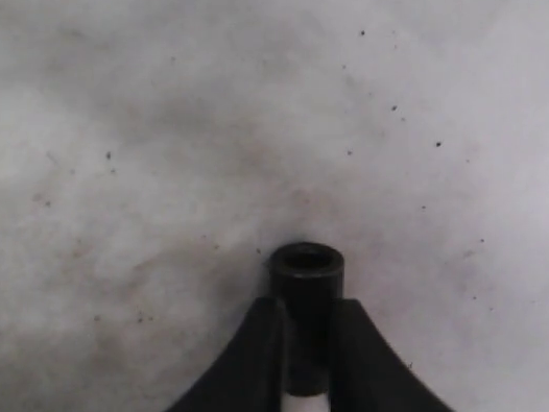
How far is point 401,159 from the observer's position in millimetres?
128

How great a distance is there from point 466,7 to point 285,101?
0.169 ft

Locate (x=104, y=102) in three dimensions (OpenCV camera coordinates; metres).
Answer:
(-0.032, -0.019, 0.098)

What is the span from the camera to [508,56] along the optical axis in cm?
13.1

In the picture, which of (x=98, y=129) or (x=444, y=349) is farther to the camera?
(x=444, y=349)

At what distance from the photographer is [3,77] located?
0.296 feet

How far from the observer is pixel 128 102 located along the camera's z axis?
9.9 cm

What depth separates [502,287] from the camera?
15.7 centimetres

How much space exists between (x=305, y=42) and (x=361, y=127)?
0.97 inches

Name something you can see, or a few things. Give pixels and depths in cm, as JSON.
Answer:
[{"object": "black sleeve", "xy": [308, 272], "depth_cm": 11.1}]

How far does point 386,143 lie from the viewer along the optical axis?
0.409ft

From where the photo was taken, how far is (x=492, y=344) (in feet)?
0.533

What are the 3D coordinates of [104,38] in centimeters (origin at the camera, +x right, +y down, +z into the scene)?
(-3.1, -3.0, 9.4)

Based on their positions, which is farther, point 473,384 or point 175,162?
point 473,384

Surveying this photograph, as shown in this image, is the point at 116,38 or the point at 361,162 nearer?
the point at 116,38

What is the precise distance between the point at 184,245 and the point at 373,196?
0.048 metres

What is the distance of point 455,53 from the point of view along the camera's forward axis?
12.5cm
